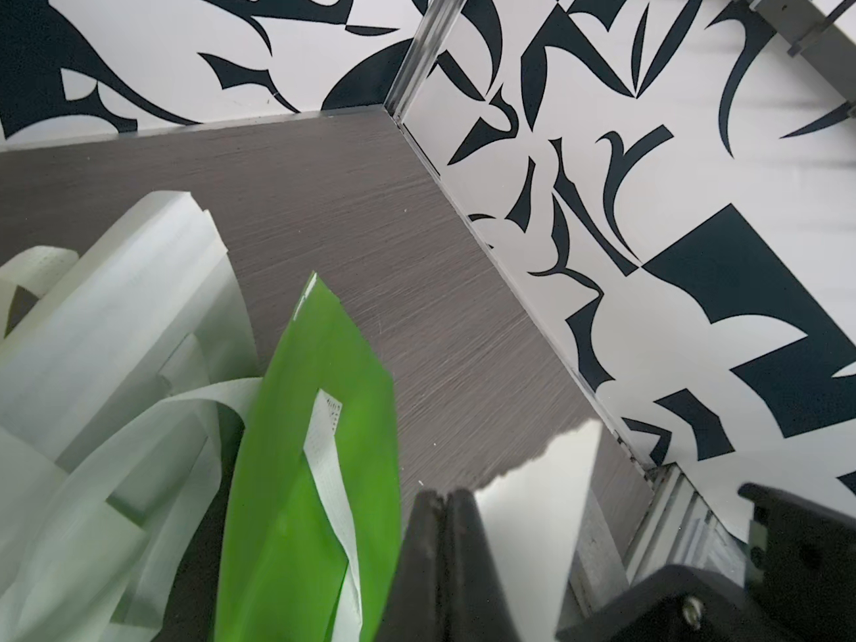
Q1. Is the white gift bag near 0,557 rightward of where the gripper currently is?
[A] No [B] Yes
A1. [A]

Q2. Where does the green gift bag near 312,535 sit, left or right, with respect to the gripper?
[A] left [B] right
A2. [A]

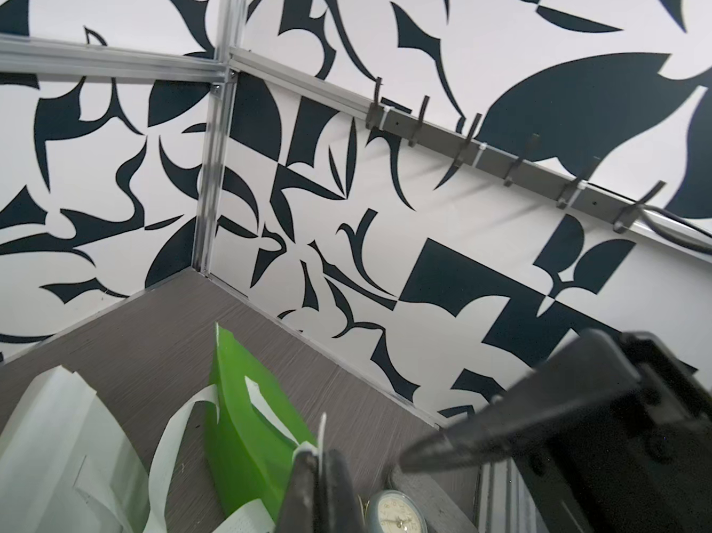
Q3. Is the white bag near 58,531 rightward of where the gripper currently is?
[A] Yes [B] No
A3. [B]

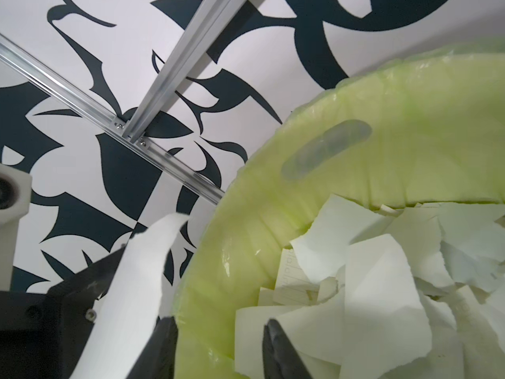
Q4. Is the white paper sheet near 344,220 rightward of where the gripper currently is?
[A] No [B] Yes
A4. [B]

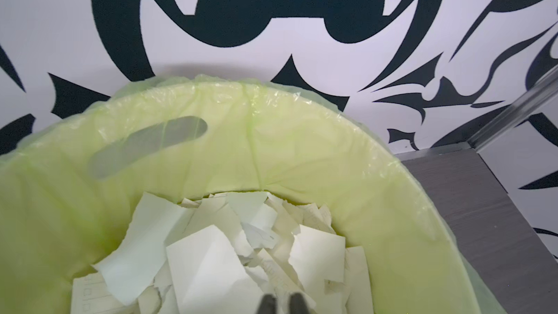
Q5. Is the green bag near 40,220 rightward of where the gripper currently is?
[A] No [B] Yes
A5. [A]

